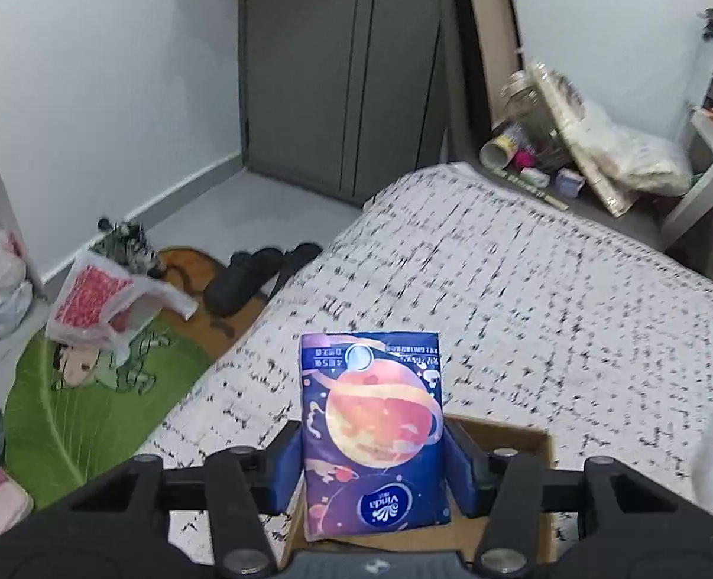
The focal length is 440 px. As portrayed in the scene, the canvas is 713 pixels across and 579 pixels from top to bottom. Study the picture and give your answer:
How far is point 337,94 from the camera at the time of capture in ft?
4.319

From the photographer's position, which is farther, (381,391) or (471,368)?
(471,368)

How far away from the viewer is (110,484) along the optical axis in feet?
0.255

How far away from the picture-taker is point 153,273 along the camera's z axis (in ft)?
3.644

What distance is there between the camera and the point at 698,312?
498 mm

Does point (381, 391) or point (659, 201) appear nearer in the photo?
point (381, 391)

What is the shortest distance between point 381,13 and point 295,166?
25.98 inches

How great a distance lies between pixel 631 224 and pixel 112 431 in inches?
45.26

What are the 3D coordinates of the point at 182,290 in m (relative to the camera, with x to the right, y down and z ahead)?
(-0.473, -0.004, 1.137)

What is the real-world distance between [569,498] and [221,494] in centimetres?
7.7

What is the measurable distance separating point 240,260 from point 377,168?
0.554 meters

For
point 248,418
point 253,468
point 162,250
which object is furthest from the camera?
point 162,250

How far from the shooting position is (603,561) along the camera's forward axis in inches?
1.96

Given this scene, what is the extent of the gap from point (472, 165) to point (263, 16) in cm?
97.3

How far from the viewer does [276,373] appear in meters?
0.401

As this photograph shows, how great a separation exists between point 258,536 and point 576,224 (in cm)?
69.0

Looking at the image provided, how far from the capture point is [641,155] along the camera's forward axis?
2.453 ft

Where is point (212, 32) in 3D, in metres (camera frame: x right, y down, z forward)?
(-0.483, -0.867, 1.234)

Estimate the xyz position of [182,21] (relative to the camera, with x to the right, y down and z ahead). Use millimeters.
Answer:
(-541, -841, 1107)

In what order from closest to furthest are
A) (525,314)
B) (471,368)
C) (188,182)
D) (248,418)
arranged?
(248,418) → (471,368) → (525,314) → (188,182)

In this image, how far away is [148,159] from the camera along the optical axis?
1.250 meters

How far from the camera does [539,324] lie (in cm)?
47.4

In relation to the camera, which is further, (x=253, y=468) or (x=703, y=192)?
(x=703, y=192)
